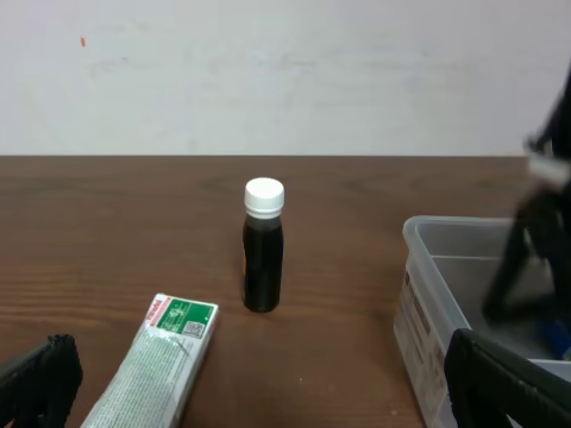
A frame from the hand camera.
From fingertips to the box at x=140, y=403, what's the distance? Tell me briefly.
6.7 inches.
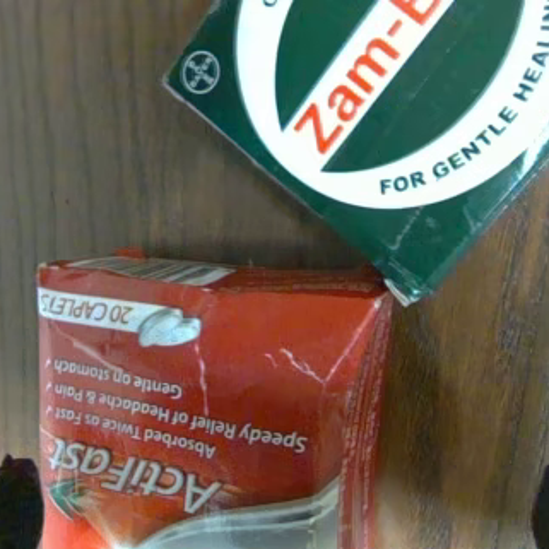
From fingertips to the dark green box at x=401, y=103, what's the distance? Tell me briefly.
2.8 inches.
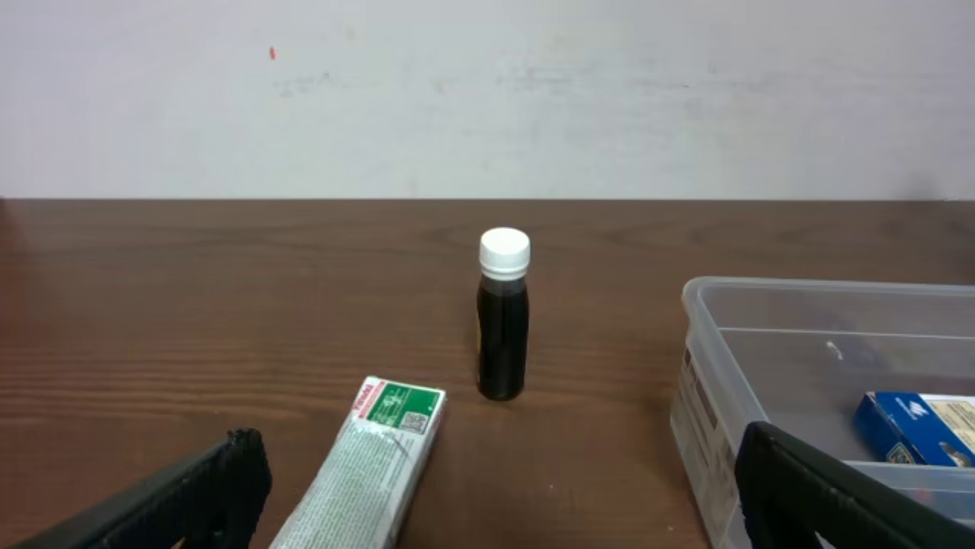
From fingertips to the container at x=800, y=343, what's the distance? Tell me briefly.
10.9 inches.
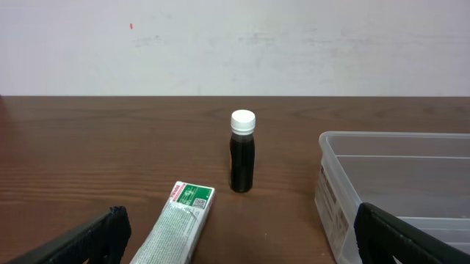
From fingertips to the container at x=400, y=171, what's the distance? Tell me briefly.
11.7 inches.
